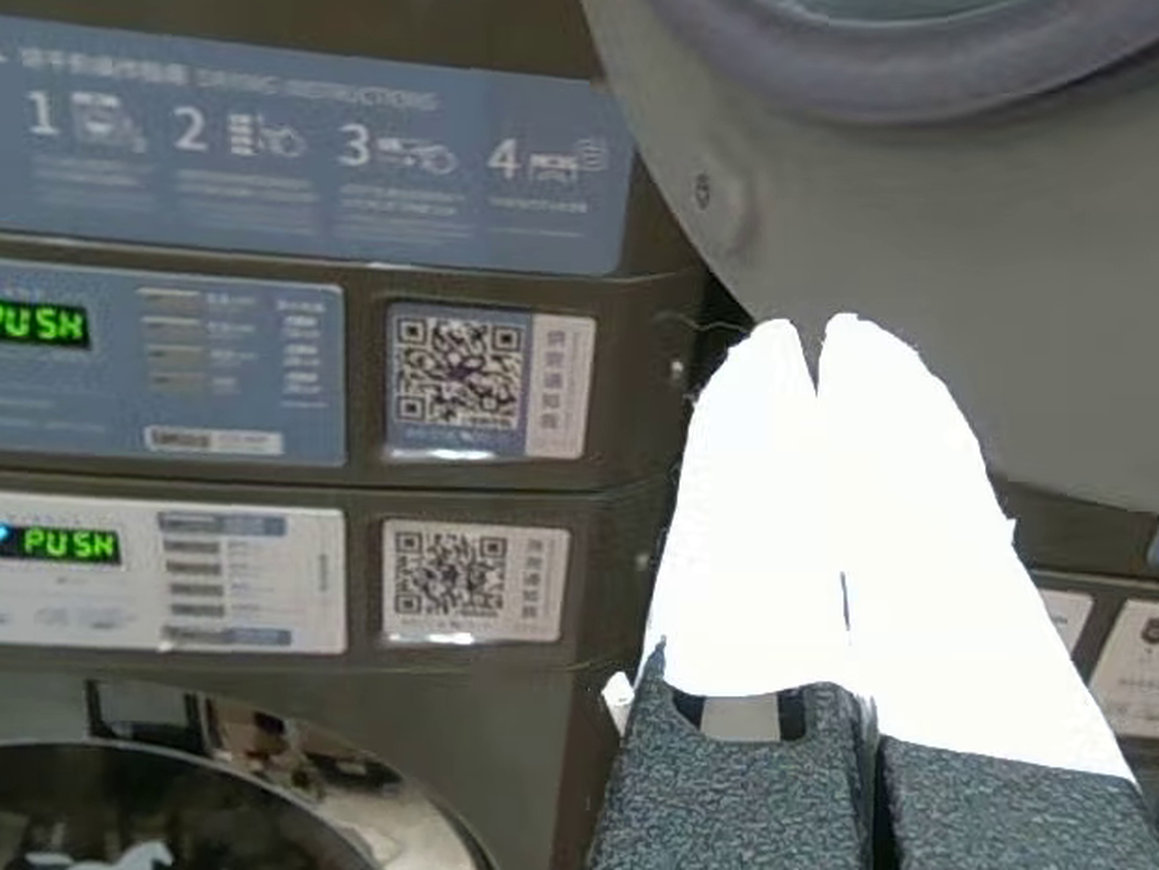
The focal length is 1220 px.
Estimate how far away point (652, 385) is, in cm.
63.4
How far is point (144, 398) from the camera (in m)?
0.583
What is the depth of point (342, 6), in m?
0.495
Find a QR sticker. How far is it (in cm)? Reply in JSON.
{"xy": [484, 381], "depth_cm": 60.8}
